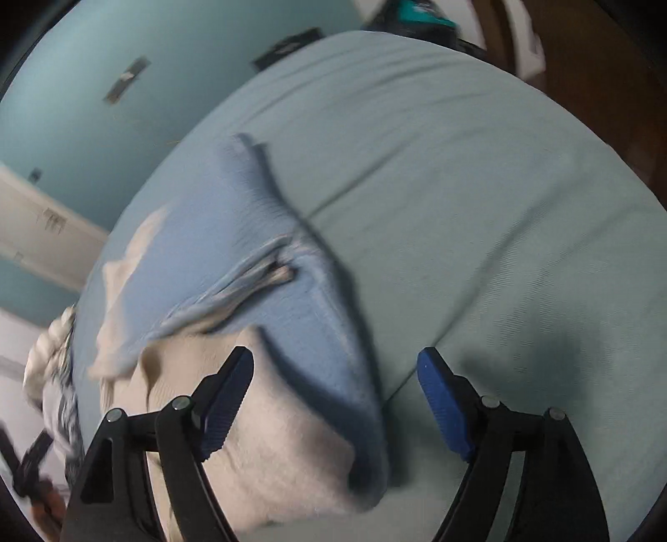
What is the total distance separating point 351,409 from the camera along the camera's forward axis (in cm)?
15.0

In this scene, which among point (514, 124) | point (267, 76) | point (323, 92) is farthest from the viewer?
point (267, 76)

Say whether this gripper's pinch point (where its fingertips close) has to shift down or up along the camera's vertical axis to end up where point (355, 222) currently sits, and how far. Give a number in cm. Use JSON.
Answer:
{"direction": "up", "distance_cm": 8.9}

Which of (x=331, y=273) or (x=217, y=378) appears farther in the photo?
(x=331, y=273)

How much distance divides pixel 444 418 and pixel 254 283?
0.175 meters

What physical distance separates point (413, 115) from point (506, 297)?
21.4 centimetres

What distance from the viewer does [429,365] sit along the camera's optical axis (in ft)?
0.331

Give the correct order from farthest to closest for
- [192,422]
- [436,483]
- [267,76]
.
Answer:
[267,76] > [436,483] > [192,422]

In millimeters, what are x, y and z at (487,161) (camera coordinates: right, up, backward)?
(135, 108, -178)

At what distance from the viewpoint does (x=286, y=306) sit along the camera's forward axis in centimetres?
19.6

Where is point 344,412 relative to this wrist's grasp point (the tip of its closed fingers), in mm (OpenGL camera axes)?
(5, -46, -21)

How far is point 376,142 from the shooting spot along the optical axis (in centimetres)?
23.9

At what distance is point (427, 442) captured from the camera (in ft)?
0.447

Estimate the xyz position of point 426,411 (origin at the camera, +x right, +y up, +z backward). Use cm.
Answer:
(6.0, -8.4, -14.7)

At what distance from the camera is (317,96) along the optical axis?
321 millimetres

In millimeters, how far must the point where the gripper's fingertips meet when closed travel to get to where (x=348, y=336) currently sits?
42

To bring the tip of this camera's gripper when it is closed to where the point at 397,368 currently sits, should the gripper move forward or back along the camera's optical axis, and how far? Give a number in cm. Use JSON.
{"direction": "forward", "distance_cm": 3.3}

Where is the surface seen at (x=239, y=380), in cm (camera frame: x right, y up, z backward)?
(-4.0, -4.1, -9.7)

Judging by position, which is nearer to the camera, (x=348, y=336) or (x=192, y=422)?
(x=192, y=422)

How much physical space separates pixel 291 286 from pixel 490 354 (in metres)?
0.155

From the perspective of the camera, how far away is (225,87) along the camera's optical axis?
1.136 metres

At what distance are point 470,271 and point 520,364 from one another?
0.246ft

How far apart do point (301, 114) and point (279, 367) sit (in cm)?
34.1

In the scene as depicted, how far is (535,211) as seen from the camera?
0.492ft

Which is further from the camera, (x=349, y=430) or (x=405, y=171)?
(x=405, y=171)

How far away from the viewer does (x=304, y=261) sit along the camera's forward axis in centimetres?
20.4
